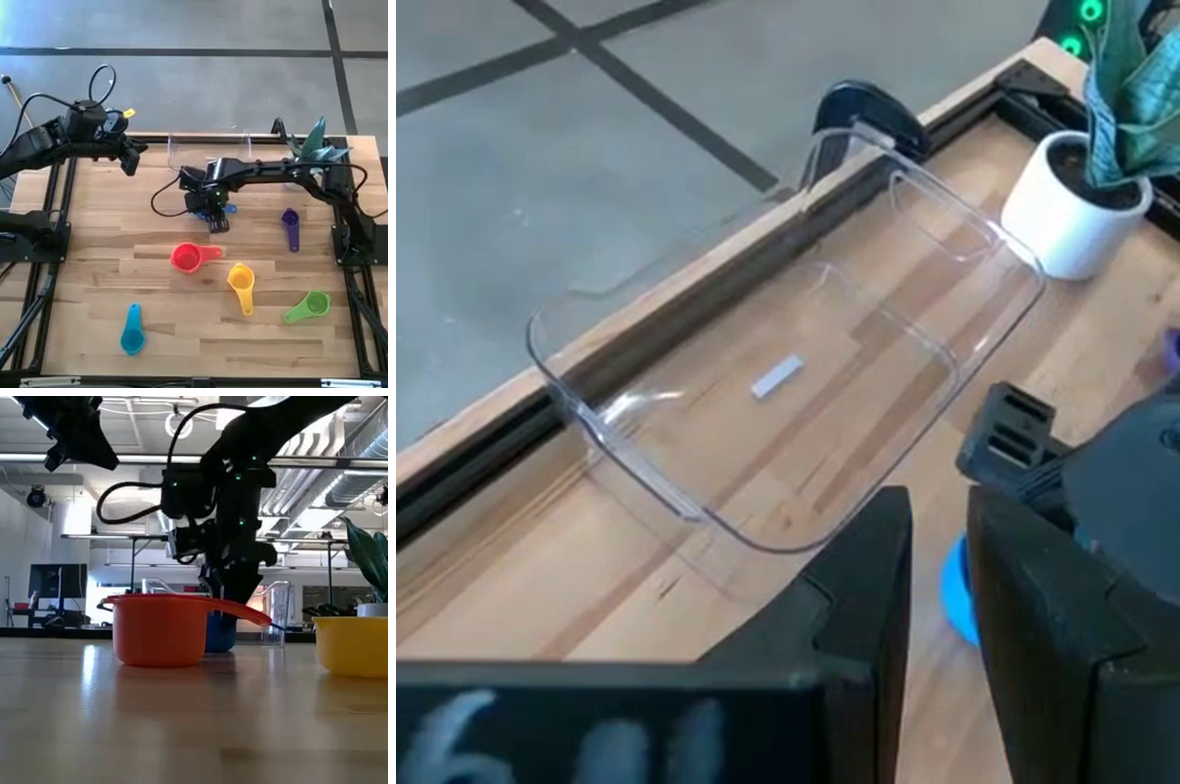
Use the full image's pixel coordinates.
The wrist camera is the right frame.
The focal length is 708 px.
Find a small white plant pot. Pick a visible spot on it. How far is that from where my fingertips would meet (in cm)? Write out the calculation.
Where the fingertips would meet: at (948, 521), depth ≈ 11.0 cm
Small white plant pot: at (1078, 201), depth ≈ 52.9 cm
Ahead = object depth − fingertip depth = 52.9 − 11.0 = 41.9 cm
Right of the fingertips ≈ 13.8 cm
Down from the fingertips ≈ -16.7 cm
Distance = √(ahead² + right² + down²) = √(41.9² + 13.8² + (-16.7)²) = 47.2 cm
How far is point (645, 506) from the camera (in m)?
0.39
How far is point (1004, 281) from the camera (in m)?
0.56
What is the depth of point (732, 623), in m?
0.37
